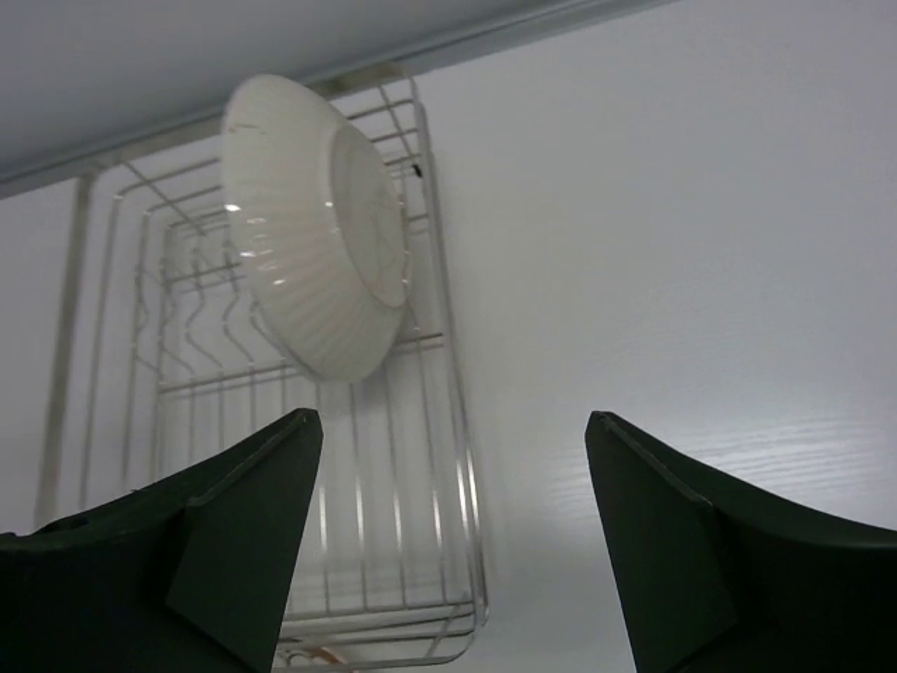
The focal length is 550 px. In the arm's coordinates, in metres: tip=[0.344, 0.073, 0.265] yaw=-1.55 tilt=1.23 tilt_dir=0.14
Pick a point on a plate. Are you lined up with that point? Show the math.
Plate: at (313, 204)
Where the gripper would land if lowered straight down: (570, 500)
Offset right in the picture: about -0.110 m
Offset up in the picture: about 0.150 m
Picture right, in the arm's axes = (cos(yaw), sin(yaw)) = (cos(-1.55), sin(-1.55)) = (0.021, -1.000)
Picture up, in the arm's axes = (-sin(yaw), cos(yaw)) = (1.000, 0.021)
Move = offset right * picture right + offset up * picture up = -0.110 * (0.021, -1.000) + 0.150 * (1.000, 0.021) = (0.148, 0.113) m
Target = tip + move = (0.344, 0.073) + (0.148, 0.113) = (0.492, 0.186) m
Length of the move = sqrt(0.148^2 + 0.113^2) = 0.186 m
Lined up (within 0.02 m)? 0.186 >= 0.02, so no
